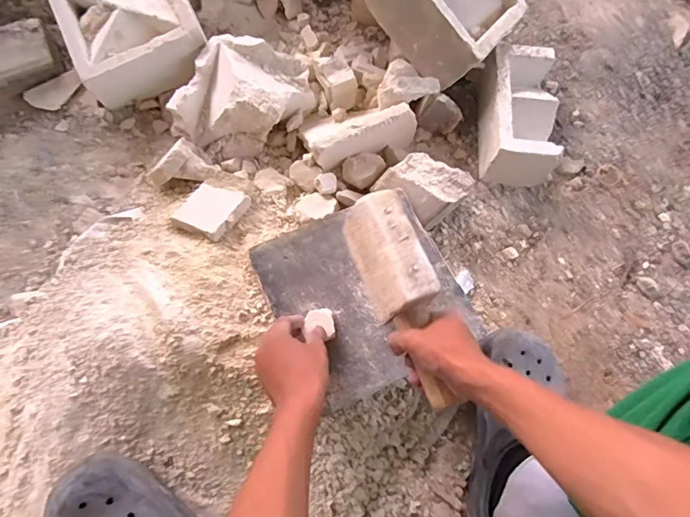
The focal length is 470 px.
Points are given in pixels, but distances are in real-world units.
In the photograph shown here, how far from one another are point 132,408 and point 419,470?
0.370 meters

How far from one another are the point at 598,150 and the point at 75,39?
861 mm

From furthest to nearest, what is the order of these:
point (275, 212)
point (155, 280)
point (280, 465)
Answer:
point (275, 212) > point (155, 280) > point (280, 465)

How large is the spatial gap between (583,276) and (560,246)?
0.185 feet

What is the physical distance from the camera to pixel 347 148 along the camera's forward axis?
2.334 feet

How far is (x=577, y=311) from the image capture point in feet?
2.298

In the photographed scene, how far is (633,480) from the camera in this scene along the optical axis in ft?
1.023

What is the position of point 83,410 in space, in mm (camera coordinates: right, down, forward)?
(-303, 177, 542)

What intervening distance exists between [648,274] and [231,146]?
686 mm

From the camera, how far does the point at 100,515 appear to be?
483 millimetres

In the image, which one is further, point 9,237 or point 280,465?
point 9,237

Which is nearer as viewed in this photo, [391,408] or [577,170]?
[391,408]

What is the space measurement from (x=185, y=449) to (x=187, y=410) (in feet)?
0.158

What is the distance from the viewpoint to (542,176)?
0.776 m

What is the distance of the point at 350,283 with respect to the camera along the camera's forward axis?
2.057ft

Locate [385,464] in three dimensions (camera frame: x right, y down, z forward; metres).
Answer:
(0.053, 0.273, 0.617)

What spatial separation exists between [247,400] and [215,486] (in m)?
0.112

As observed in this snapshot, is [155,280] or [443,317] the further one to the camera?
[155,280]

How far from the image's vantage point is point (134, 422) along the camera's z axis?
550 millimetres

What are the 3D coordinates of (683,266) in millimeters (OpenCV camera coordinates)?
(524, 13, 724)

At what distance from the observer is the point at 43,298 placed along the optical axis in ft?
2.120

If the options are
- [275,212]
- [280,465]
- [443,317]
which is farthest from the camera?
[275,212]

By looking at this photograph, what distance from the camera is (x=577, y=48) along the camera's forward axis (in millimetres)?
842
